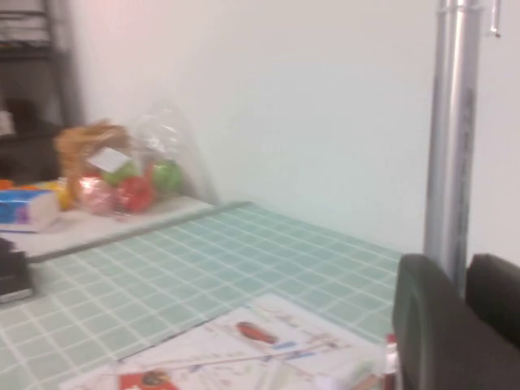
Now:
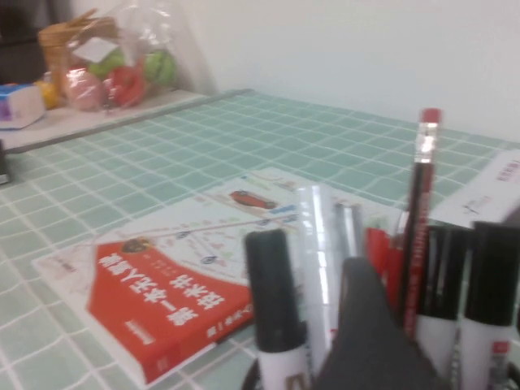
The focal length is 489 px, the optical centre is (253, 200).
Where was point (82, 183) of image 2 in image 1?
[99, 300]
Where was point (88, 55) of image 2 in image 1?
[102, 165]
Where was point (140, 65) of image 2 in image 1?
[149, 176]
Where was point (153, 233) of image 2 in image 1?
[168, 365]
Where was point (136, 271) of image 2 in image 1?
out of view
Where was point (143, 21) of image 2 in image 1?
[155, 133]
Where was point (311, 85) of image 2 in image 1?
[306, 208]
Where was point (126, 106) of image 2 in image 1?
[136, 213]
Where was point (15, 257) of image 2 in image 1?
[43, 381]
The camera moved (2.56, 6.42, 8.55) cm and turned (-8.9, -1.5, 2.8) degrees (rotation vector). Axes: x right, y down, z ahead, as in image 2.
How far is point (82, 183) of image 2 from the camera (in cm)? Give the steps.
In image 1: (99, 300)
Lens distortion: small
With the camera's turn undone = (99, 300) rotated by (8.9, 1.5, -2.8) degrees = (119, 229)
Shift in y = 229 - 183 = 46 px
Pixels from centre = 229 - 200 = 29 px
Depth = (focal length * move down - pixels from centre * move ahead) / shift = (489 * 6.42 - 29 * 8.55) / 46 = (3139.38 - 247.95) / 46 = 2891.43 / 46 = 62.9 cm
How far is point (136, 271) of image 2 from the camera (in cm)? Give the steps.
In image 1: out of view, so can't triangulate
Depth by eye: about 40.4 cm
